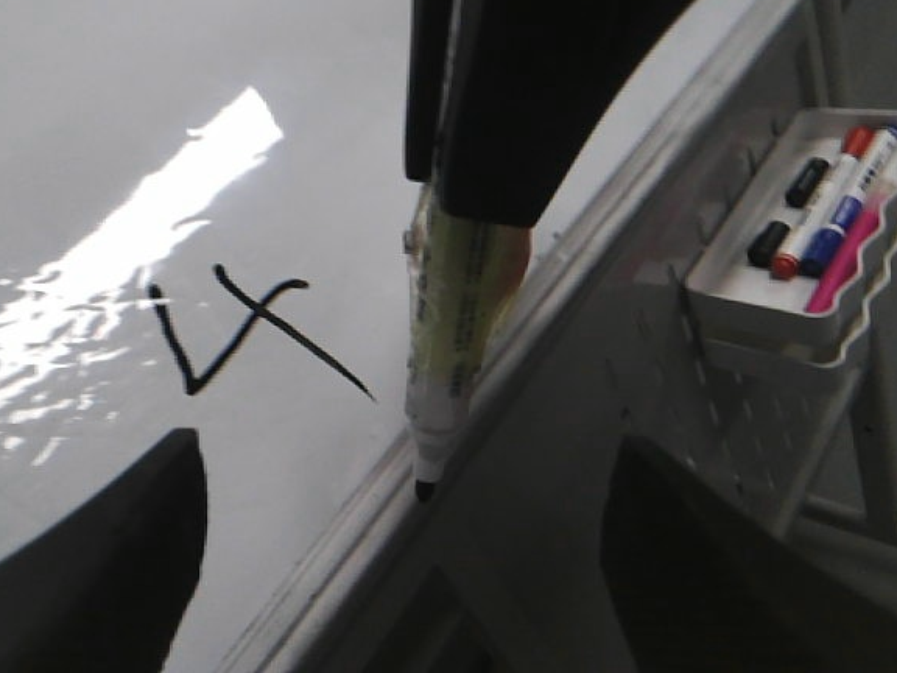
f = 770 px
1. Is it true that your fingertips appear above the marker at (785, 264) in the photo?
No.
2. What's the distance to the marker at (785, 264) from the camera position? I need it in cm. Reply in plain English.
Somewhere near 47 centimeters.
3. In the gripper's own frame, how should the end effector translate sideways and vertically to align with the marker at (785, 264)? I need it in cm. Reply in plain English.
Move 23 centimeters to the right and 9 centimeters down.
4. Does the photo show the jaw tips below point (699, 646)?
No.
